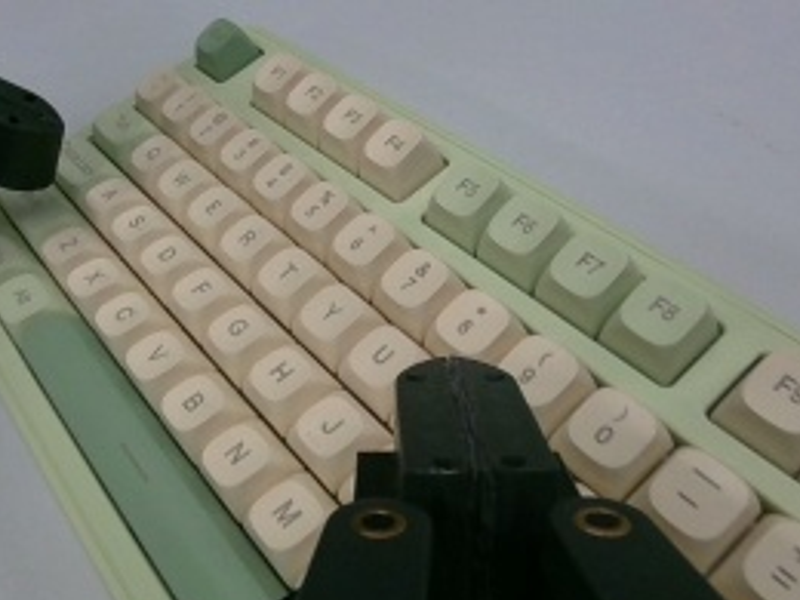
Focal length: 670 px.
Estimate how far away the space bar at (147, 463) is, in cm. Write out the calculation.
Physical size: about 1.7 cm
Edges: (108, 493), (173, 445)
Apparent size = sqrt((173 - 108)^2 + (493 - 445)^2) = 81 px
Distance from the camera = focal length * physical size / apparent size = 670 * 1.7 / 81 = 14.1 cm
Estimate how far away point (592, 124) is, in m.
0.231
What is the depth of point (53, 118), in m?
0.184
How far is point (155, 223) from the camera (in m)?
0.192
